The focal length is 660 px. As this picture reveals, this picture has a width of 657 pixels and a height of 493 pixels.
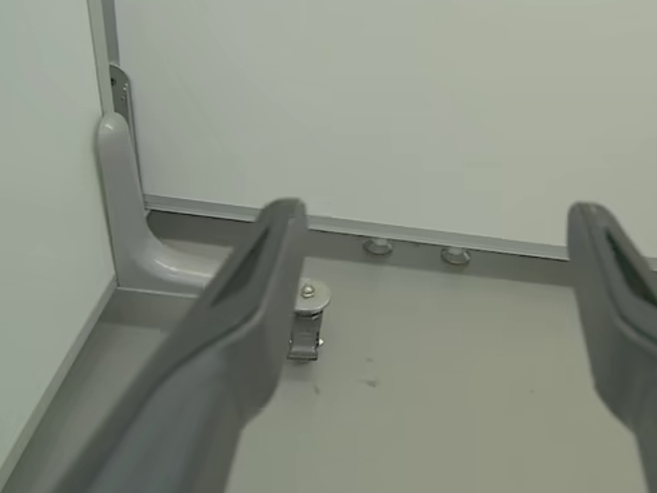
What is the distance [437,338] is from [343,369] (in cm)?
11.8

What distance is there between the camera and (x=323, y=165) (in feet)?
2.384

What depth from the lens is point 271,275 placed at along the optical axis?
9.2 centimetres

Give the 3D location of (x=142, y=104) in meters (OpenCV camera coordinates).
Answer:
(-0.194, -0.150, 0.702)

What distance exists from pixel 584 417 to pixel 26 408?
0.519 meters

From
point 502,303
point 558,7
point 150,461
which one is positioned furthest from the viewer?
point 502,303

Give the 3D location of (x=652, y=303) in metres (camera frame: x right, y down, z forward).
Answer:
(0.043, 0.008, 0.083)

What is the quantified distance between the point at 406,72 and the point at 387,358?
0.309m

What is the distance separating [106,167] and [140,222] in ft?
0.250

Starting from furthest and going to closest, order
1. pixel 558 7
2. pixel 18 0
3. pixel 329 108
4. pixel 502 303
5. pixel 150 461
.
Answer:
pixel 502 303 > pixel 329 108 > pixel 558 7 > pixel 18 0 > pixel 150 461

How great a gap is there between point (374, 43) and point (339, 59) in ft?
0.128

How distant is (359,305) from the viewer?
783mm

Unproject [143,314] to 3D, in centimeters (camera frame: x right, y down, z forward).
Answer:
(-19.7, 7.2, 74.4)

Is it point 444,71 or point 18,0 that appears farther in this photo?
point 444,71

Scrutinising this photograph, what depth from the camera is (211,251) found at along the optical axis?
0.817 metres

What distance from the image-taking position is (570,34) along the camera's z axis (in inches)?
23.53

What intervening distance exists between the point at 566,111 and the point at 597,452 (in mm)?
351

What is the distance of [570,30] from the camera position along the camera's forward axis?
0.596 meters

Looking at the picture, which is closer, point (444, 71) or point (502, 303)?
point (444, 71)

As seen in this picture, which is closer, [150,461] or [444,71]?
[150,461]

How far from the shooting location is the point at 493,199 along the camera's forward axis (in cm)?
73.0

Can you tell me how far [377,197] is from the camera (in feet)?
2.445

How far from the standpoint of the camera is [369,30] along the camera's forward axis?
621mm
